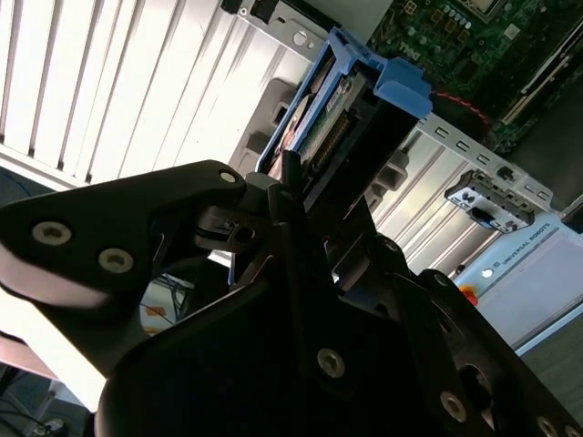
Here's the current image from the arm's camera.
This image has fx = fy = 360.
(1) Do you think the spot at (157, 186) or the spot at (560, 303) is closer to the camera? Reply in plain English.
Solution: In this photo, of the spot at (157, 186) and the spot at (560, 303), the one closer to the camera is the spot at (157, 186).
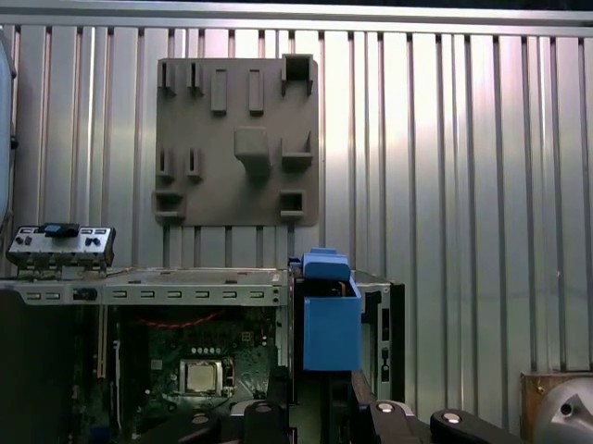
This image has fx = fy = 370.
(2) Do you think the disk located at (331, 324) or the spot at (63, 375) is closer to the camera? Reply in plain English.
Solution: In this photo, of the disk located at (331, 324) and the spot at (63, 375), the one closer to the camera is the disk located at (331, 324).
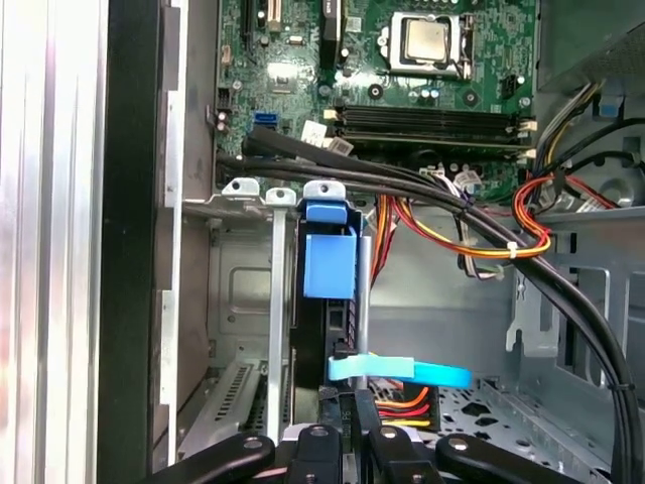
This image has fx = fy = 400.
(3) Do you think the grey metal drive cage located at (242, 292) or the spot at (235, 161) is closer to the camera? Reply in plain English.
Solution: In this photo, of the grey metal drive cage located at (242, 292) and the spot at (235, 161), the one closer to the camera is the spot at (235, 161).
